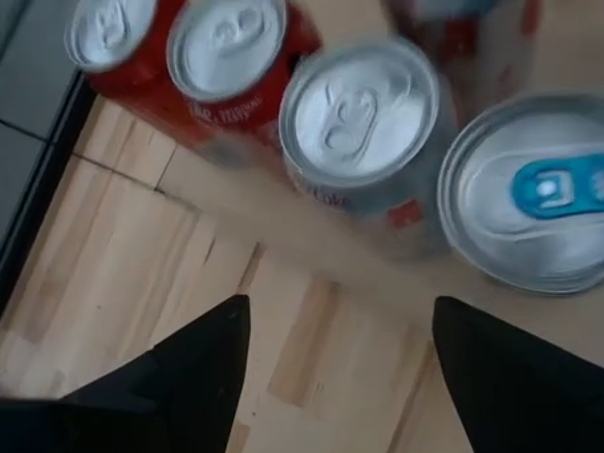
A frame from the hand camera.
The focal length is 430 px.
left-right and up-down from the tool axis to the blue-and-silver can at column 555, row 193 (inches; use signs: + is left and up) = (-2.1, 1.2)
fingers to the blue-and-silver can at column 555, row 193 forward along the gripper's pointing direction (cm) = 1.1
